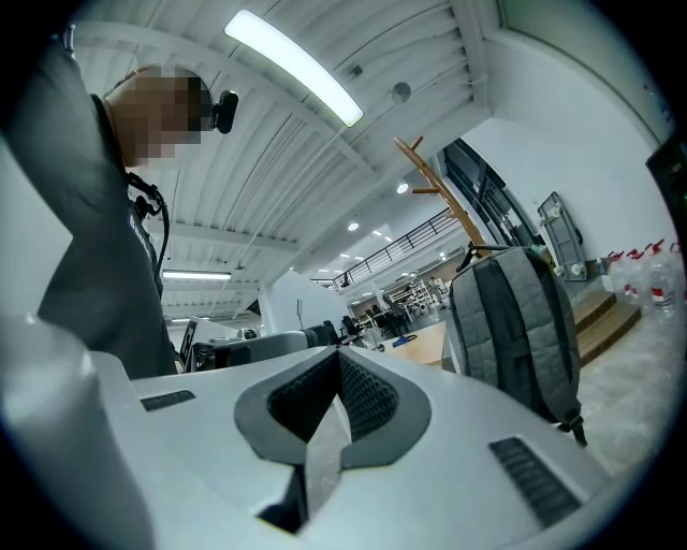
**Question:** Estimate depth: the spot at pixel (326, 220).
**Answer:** 256 cm

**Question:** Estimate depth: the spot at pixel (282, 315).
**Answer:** 384 cm

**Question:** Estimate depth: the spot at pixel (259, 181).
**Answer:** 161 cm

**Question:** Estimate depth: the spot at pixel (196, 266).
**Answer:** 243 cm

